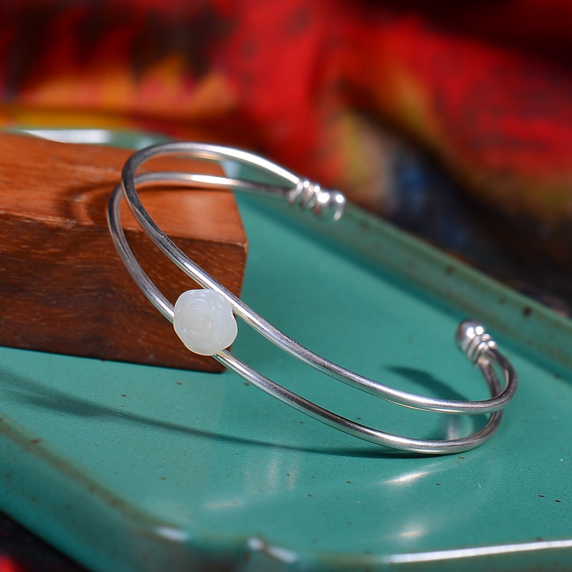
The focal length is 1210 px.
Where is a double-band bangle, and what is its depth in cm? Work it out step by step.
Location: (230, 305)
Edge pixels: (116, 188), (485, 440)
Size in pixels = sqrt((485 - 116)^2 + (440 - 188)^2) = 447 px
Physical size ≈ 5.9 cm
Depth = focal length * physical size / size in pixels = 1210 * 5.9 / 447 = 16.0 cm
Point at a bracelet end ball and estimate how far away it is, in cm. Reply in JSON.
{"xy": [472, 339], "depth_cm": 18.8}
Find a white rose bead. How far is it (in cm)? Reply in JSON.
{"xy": [204, 321], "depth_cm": 15.3}
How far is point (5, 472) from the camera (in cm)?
14.8
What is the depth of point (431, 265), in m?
0.220
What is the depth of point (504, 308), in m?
0.210
